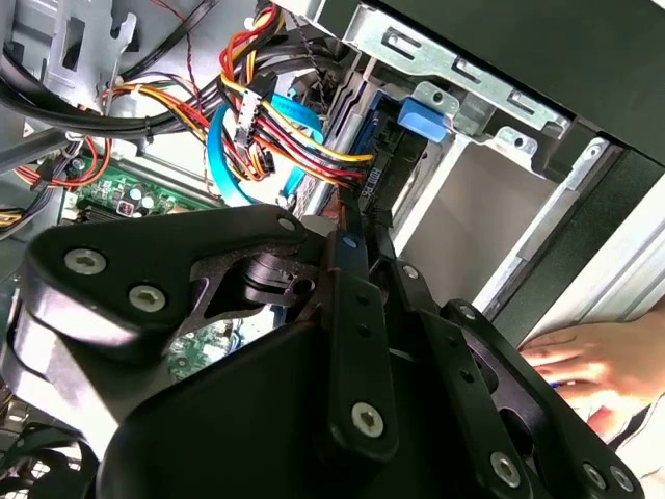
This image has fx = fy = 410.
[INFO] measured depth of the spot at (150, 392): 6.6 centimetres
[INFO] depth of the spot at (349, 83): 23.2 centimetres
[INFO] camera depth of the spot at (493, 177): 24.1 centimetres
